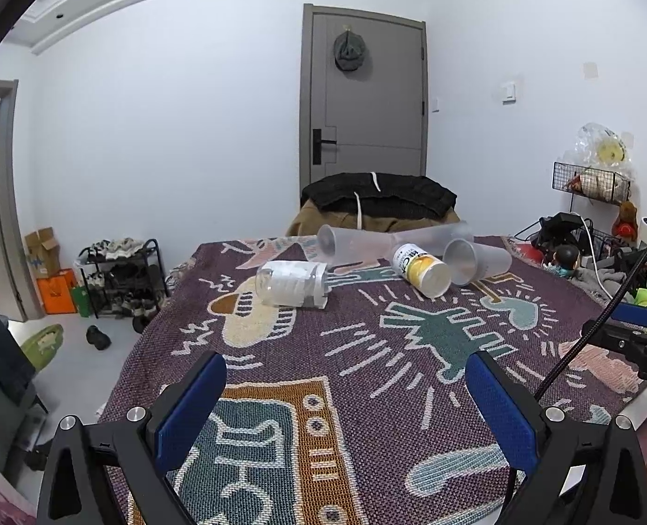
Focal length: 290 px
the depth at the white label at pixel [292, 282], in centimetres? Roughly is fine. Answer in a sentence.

The white label at pixel [292, 282] has a depth from the camera of 41 centimetres.

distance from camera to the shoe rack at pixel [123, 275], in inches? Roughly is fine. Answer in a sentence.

The shoe rack at pixel [123, 275] sits 64 inches from the camera.

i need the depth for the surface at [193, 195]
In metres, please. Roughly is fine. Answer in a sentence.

The surface at [193, 195] sits 1.73 metres from the camera.

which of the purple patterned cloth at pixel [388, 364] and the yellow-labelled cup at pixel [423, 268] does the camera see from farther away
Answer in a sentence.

Between the purple patterned cloth at pixel [388, 364] and the yellow-labelled cup at pixel [423, 268], the object deeper in the scene is the yellow-labelled cup.

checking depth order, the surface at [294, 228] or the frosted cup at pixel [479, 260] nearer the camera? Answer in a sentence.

Depth-wise, of the surface at [294, 228] and the frosted cup at pixel [479, 260], the nearer is the frosted cup at pixel [479, 260].

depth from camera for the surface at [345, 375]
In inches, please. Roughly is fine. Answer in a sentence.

Relative to the camera, the surface at [345, 375] sits at a depth of 12 inches.

